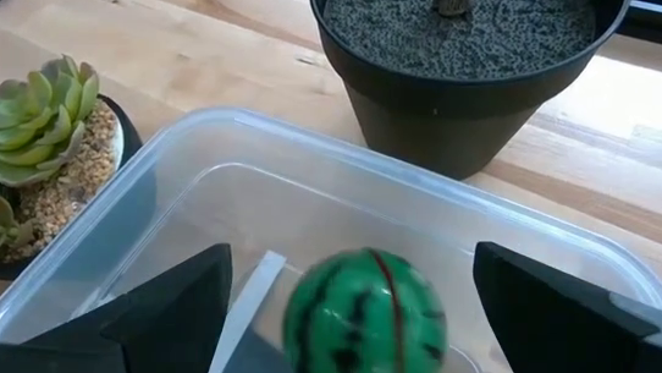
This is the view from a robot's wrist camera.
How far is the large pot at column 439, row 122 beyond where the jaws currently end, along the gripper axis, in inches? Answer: About 2.3 in along the axis.
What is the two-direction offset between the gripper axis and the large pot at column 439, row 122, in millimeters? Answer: You'd move 36 mm to the right and 26 mm up.
